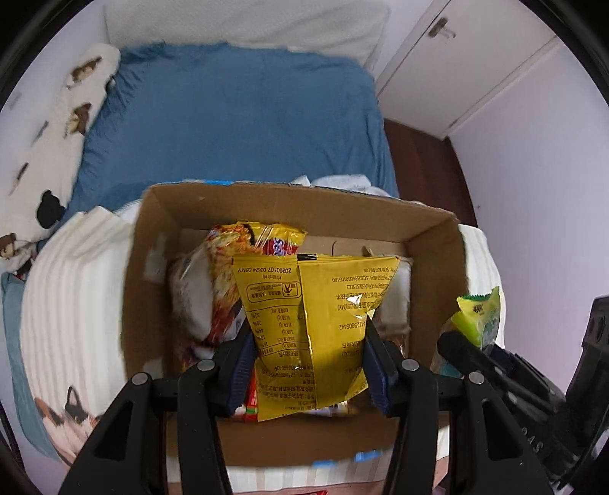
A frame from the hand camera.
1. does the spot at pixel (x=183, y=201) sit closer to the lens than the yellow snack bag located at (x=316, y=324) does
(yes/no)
No.
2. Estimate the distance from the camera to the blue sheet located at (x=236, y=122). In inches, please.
27.7 in.
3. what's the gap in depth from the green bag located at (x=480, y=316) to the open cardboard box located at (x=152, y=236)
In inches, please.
3.3 in.
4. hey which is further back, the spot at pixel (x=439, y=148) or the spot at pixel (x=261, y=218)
The spot at pixel (x=439, y=148).
